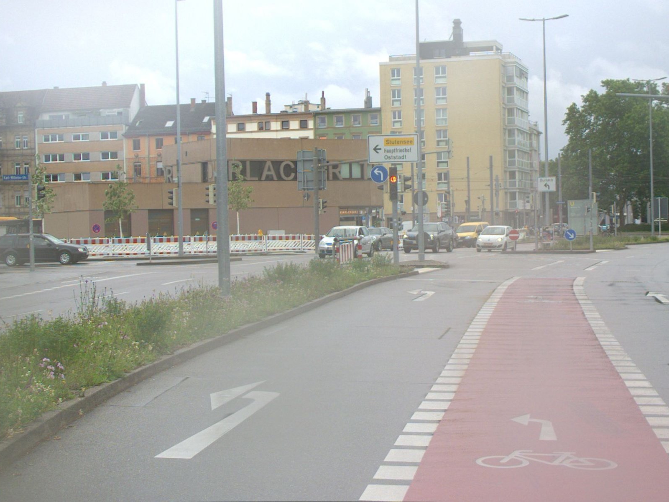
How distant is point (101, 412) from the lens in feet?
38.8

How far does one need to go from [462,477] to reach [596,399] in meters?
4.49

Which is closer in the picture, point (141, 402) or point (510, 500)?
point (510, 500)

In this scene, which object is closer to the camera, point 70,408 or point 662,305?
point 70,408

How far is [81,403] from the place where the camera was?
11.5m

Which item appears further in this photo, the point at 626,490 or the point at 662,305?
the point at 662,305

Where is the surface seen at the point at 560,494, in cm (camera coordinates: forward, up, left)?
(842, -142, -132)

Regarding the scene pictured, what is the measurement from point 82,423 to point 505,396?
4.00m

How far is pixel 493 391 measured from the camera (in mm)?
13621

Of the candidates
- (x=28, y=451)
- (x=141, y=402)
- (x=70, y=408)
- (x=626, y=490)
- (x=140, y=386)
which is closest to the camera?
(x=626, y=490)

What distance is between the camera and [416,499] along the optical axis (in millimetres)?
8151

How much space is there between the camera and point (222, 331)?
61.4 ft

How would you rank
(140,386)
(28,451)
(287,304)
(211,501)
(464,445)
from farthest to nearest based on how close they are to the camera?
(287,304), (140,386), (464,445), (28,451), (211,501)

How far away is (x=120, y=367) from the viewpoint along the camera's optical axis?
43.6 ft

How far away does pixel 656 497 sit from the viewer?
8.28 metres

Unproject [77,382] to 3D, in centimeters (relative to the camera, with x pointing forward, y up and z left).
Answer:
(1214, -111, 218)

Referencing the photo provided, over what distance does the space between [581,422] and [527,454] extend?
5.83ft

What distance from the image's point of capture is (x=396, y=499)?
26.7 ft

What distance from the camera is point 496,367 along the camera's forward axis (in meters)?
16.1

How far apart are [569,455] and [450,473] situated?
4.25 feet

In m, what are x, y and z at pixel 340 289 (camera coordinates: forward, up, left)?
(30.03, -0.81, -0.13)

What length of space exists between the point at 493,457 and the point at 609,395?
4248mm

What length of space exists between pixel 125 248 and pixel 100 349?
61216 millimetres
